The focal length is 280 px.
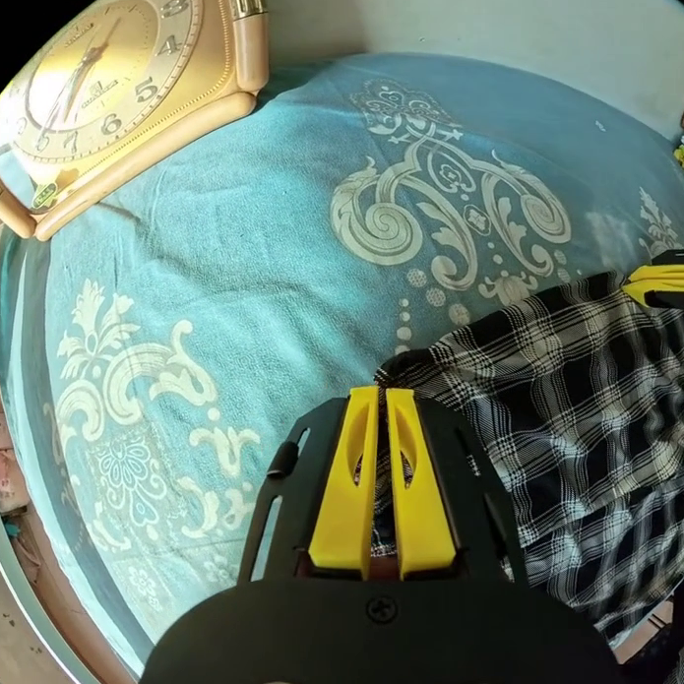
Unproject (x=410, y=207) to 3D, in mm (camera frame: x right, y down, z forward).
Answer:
(56, -122, 231)

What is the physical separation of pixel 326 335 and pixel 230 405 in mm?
91

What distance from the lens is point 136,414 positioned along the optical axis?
0.678ft

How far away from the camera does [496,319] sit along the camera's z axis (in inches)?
7.96

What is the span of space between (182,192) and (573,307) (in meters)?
0.395

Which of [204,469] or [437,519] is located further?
[204,469]

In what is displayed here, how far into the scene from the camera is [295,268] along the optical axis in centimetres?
22.3

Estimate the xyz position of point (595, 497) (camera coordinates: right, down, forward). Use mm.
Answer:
(247, 140, 165)

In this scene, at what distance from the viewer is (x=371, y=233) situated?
22.7 cm

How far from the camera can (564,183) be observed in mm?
241

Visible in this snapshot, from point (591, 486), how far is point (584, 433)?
0.058 m

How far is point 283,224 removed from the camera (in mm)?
231

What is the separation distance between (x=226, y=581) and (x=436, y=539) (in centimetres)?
23.4

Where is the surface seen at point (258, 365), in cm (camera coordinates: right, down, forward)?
(-6.4, 1.6, 20.9)

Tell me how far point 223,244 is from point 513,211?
26.9 centimetres

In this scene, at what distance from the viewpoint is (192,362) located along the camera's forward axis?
21.2cm

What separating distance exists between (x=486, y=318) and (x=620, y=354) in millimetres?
168

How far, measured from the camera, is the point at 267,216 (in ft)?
0.767

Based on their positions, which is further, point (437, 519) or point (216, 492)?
point (216, 492)

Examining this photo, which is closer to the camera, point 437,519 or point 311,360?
point 437,519

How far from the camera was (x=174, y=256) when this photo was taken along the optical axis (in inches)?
9.11
